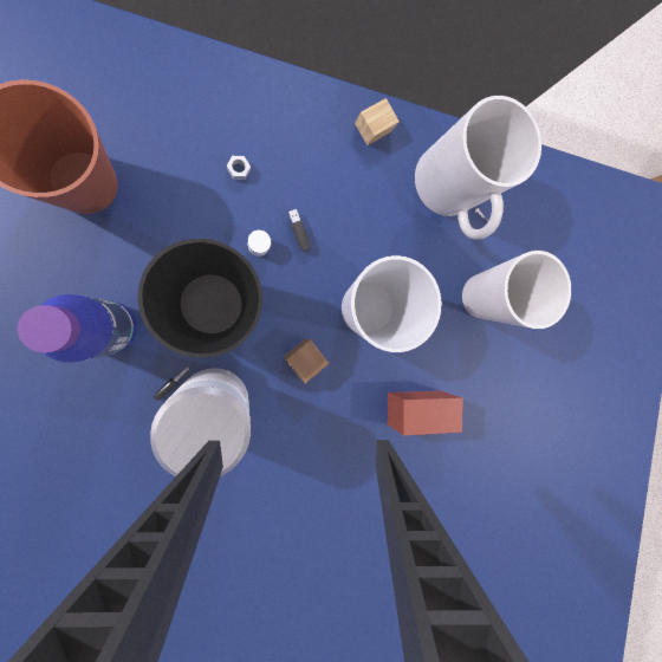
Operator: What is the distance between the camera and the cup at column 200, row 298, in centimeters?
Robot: Close to 37.2 centimeters.
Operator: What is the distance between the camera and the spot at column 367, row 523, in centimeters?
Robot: Close to 41.8 centimeters.
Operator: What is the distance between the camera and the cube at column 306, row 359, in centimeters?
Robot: Close to 36.9 centimeters.
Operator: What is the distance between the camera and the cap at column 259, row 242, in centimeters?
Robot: Close to 36.8 centimeters.
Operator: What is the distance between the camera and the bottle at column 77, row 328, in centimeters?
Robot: Close to 25.5 centimeters.
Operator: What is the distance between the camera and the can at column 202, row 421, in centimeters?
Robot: Close to 26.1 centimeters.
